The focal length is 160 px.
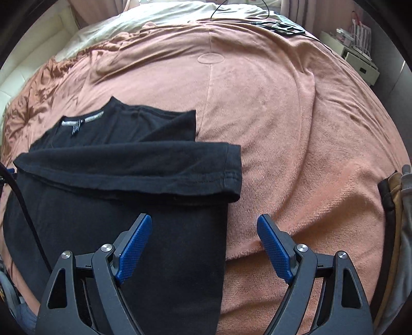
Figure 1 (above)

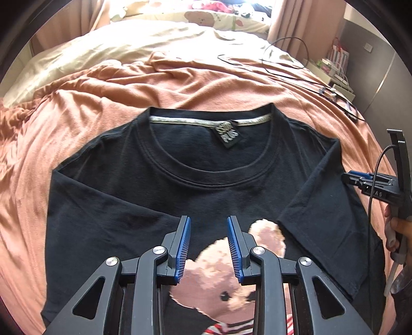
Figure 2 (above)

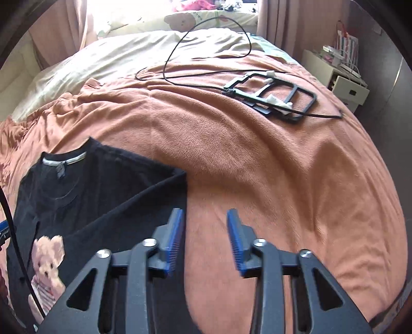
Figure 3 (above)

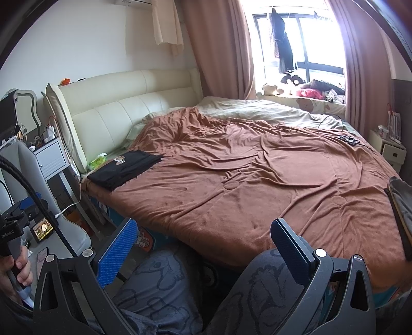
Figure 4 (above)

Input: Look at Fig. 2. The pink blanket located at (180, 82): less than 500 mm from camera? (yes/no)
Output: Yes.
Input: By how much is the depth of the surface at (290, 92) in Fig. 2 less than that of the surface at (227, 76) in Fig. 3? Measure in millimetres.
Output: 42 mm.
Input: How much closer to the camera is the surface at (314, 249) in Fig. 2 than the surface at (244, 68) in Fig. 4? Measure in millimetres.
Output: 1248 mm.
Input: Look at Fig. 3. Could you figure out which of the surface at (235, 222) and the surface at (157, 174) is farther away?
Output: The surface at (157, 174).
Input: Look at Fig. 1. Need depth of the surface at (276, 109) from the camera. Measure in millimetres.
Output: About 204 mm.
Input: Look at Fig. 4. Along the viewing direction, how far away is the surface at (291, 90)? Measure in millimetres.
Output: About 1572 mm.
